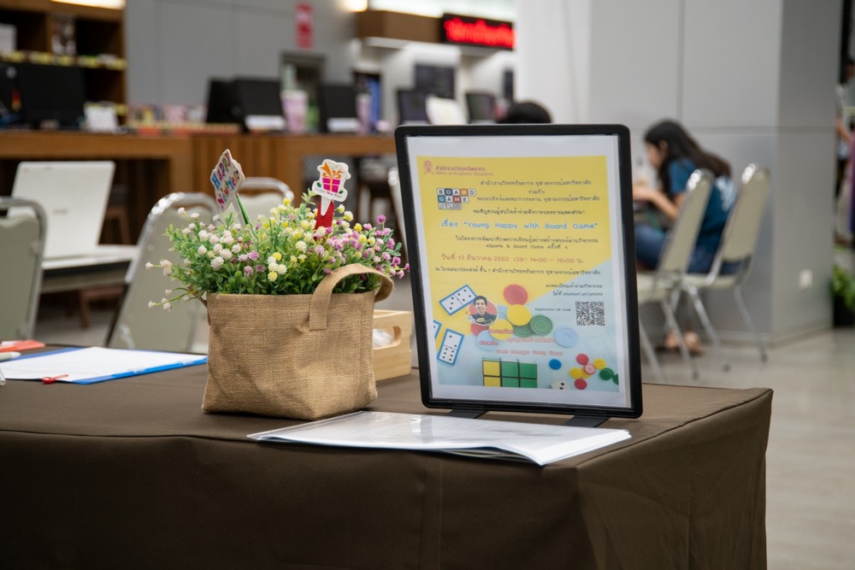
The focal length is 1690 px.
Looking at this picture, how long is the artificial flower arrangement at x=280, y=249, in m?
0.267 meters
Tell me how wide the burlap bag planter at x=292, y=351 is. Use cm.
17.8 centimeters
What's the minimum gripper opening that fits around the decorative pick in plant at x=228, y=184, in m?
0.037 meters
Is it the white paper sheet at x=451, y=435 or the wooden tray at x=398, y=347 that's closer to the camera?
the white paper sheet
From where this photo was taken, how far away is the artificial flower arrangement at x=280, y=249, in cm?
181.2 centimeters
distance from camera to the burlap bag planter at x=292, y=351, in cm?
177.9 centimeters
